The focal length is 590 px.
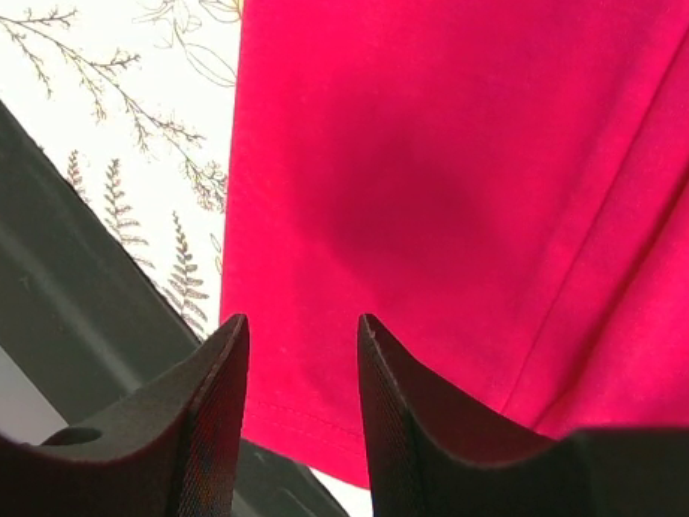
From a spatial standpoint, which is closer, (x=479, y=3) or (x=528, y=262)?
(x=479, y=3)

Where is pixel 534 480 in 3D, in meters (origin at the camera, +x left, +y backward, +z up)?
(-0.013, -0.041, -0.015)

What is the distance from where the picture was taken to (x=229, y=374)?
0.361 ft

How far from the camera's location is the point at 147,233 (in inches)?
8.44

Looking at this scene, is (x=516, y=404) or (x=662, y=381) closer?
(x=662, y=381)

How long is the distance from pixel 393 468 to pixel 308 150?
0.100 m

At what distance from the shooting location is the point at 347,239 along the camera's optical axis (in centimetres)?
17.1

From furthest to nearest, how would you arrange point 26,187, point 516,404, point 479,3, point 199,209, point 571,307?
point 26,187 → point 199,209 → point 516,404 → point 571,307 → point 479,3

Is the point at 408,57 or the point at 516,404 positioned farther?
the point at 516,404

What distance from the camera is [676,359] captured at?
0.476 feet

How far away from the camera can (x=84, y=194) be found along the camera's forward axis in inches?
8.64

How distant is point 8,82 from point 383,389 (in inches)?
7.62

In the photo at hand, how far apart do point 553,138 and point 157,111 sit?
12.2cm

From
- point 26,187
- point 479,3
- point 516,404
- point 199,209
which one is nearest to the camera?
point 479,3

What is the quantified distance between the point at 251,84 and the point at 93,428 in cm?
11.1

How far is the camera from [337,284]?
180 millimetres

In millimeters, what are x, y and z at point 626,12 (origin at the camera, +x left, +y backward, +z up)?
(-57, -121, 50)

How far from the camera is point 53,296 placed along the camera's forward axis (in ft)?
0.838

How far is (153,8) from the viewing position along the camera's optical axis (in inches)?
6.78

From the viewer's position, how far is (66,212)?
0.747 feet

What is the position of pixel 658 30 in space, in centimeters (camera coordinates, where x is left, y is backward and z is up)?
(-6.3, -12.1, 4.6)

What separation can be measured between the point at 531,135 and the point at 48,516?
0.415ft

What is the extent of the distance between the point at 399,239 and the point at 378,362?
0.060 metres
